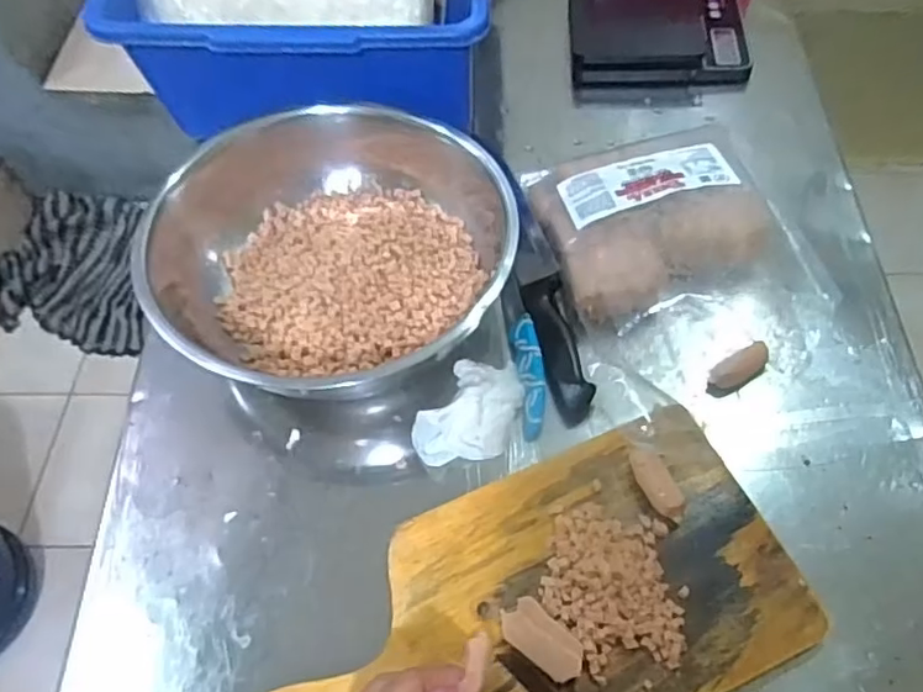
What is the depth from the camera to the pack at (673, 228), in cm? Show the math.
Edges: (565, 285), (794, 234)
True size parallel to the image plane ≈ 19.0 cm
Size in the image = √((794 − 565)² + (285 − 234)²) = 235 px
Focal length ≈ 690 px
Depth = focal length × true size ÷ size in the image = 690 × 19.0 ÷ 235 = 55.8 cm
